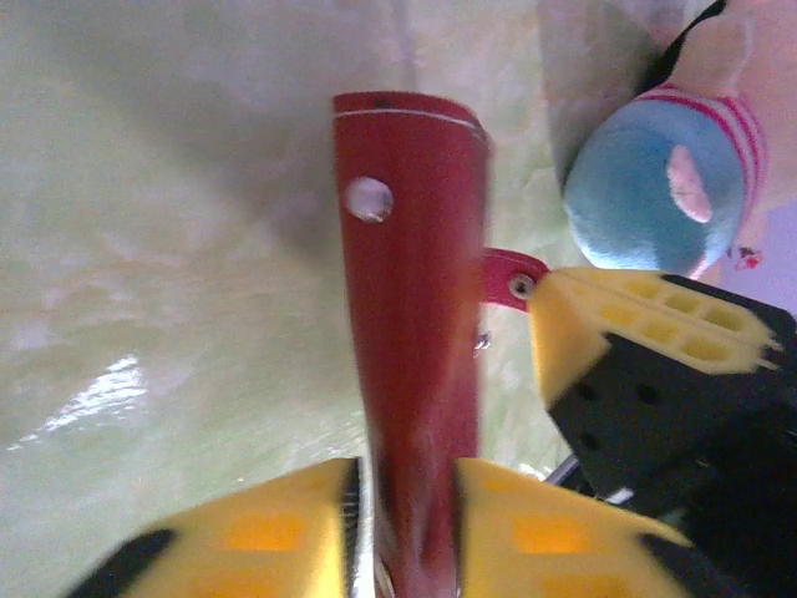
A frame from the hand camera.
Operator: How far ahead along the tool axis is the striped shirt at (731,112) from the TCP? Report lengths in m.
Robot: ~0.15 meters
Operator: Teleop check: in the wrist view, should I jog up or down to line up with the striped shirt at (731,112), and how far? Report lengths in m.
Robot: up: 0.04 meters
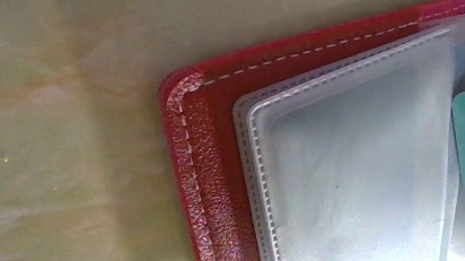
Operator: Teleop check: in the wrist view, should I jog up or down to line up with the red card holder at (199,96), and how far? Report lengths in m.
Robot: up: 0.04 meters
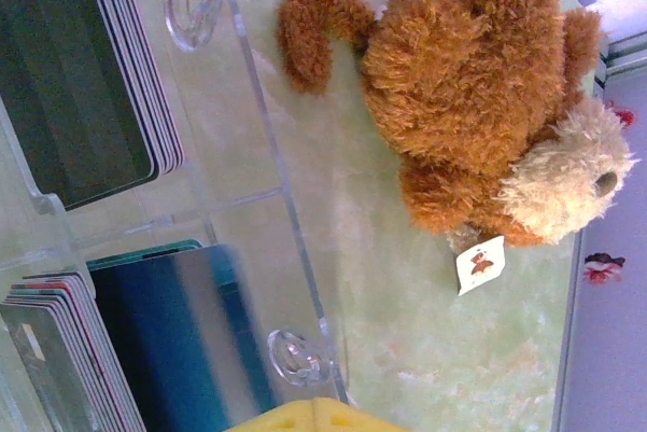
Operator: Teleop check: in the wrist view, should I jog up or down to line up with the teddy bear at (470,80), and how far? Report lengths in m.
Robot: up: 0.07 meters
